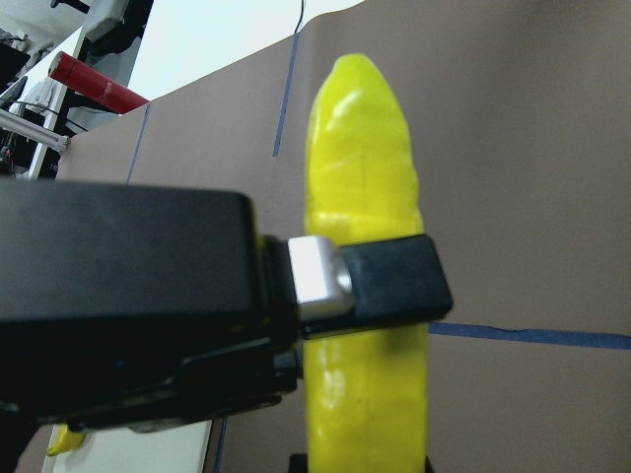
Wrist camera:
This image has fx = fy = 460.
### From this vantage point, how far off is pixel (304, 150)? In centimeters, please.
~55.8 cm

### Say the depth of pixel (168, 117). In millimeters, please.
~827 mm

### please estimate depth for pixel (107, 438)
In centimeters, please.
~63.1 cm

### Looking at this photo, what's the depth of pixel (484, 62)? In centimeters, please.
~43.0 cm

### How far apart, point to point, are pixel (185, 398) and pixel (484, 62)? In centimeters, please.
~41.9 cm

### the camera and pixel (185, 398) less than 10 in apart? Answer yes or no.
yes

